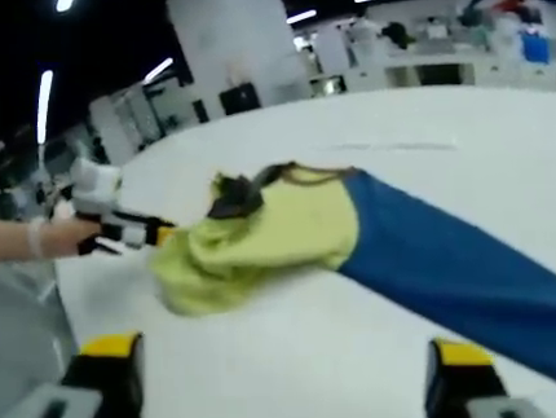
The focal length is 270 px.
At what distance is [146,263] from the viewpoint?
399mm

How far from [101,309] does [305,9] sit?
6550mm

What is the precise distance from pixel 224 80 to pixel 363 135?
2754mm

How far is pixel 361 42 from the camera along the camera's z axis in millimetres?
2053

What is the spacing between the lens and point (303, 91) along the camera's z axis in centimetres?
307.5

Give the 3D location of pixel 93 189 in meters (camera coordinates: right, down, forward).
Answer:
(-0.258, -0.028, 0.316)

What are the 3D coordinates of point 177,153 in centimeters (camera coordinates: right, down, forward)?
(-44.3, -24.7, 112.7)

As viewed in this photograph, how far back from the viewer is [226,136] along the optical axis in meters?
1.04

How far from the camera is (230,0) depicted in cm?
226.2

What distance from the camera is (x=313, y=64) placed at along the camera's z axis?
2513mm

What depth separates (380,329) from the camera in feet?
0.63

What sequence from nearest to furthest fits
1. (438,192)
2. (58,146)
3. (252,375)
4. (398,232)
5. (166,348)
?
(252,375), (166,348), (398,232), (438,192), (58,146)

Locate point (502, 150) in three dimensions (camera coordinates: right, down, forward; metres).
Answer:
(0.385, -0.102, 0.341)

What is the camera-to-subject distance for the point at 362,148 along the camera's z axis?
0.52 metres

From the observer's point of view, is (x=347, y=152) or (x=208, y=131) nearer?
(x=347, y=152)

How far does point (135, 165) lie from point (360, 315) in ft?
4.85

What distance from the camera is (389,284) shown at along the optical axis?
0.739 feet

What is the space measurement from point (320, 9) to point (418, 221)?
652.1 centimetres

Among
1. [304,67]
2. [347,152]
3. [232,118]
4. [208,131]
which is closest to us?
[347,152]

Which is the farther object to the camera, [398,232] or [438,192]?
[438,192]

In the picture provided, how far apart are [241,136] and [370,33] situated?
13.351 ft

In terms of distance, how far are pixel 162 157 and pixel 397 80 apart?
227.4 cm

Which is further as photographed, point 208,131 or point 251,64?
point 251,64
